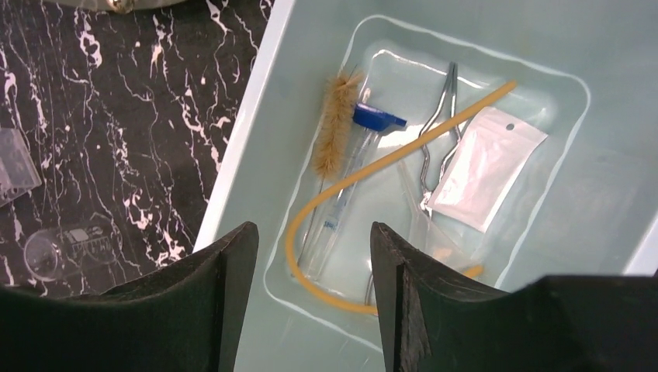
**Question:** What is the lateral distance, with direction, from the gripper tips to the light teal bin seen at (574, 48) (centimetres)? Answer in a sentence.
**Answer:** The left/right gap between the gripper fingers and the light teal bin seen at (574, 48) measures 16.0 cm right.

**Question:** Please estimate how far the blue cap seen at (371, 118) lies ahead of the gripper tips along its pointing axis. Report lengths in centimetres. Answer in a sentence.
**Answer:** Depth-wise, along the approach, the blue cap seen at (371, 118) lies in front of the fingers by 13.2 cm.

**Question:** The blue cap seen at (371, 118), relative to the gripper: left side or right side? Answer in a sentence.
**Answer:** With respect to the fingers, the blue cap seen at (371, 118) is located on the right.

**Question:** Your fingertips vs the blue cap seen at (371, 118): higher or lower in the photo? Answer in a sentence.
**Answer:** In the photo, the fingertips appear lower than the blue cap seen at (371, 118).

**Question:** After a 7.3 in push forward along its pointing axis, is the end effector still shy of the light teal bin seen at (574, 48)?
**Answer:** no

